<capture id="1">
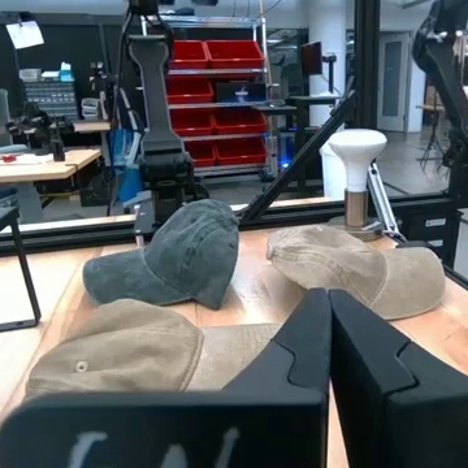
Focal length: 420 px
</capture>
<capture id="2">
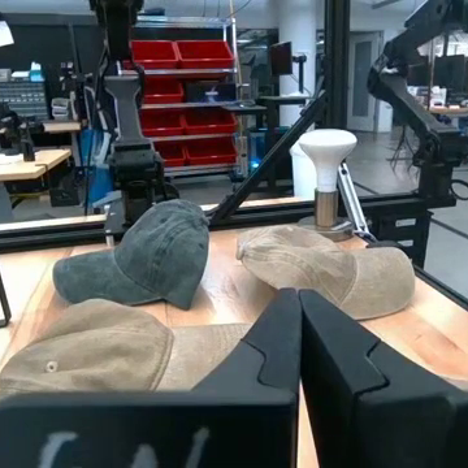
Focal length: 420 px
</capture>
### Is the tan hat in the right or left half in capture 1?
Right.

